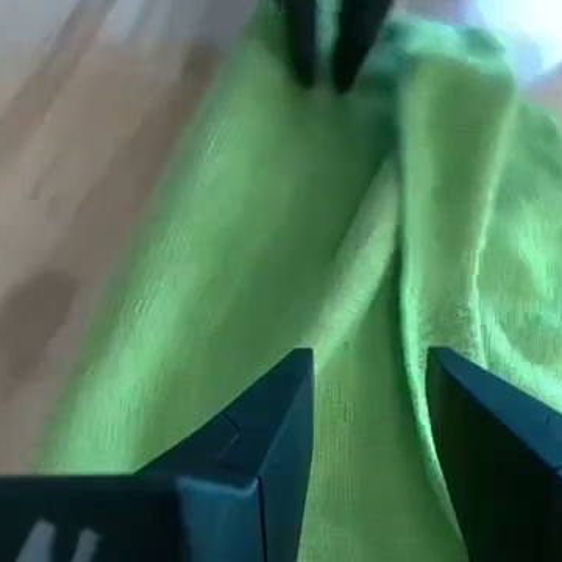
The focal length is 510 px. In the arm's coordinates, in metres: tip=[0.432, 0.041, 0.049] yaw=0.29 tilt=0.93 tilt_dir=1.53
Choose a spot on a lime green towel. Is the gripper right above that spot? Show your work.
Lime green towel: pixel (361, 233)
Spot straight below the gripper: (283, 426)
Offset right in the picture ≈ 0.023 m
Offset up in the picture ≈ 0.071 m
Picture right, in the arm's axes = (cos(yaw), sin(yaw)) = (cos(0.29), sin(0.29)) = (0.958, 0.286)
Picture up, in the arm's axes = (-sin(yaw), cos(yaw)) = (-0.286, 0.958)
Move = offset right × picture right + offset up × picture up = 0.023 × (0.958, 0.286) + 0.071 × (-0.286, 0.958) = (0.002, 0.075) m
Goal = tip + move = (0.432, 0.041) + (0.002, 0.075) = (0.434, 0.116) m
Length of the move = √(0.002² + 0.075²) = 0.075 m
Lined up (within 0.02 m)? 0.075 ≥ 0.02, so no
